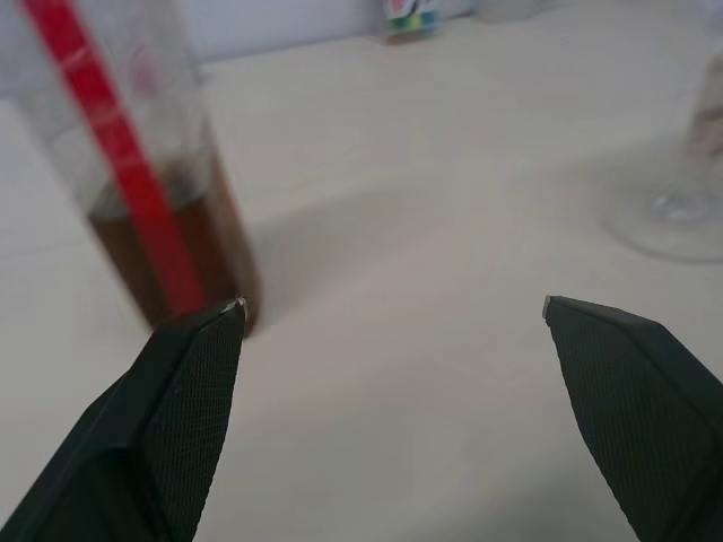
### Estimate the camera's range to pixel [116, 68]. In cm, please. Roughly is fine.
approximately 13 cm

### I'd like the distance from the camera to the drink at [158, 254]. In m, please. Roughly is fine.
approximately 0.16 m

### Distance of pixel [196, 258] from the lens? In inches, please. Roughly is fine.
approximately 7 in

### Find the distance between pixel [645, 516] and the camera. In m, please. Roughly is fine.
approximately 0.07 m

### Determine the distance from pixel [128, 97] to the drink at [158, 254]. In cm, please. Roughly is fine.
approximately 6 cm

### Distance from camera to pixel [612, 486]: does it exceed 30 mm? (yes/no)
yes

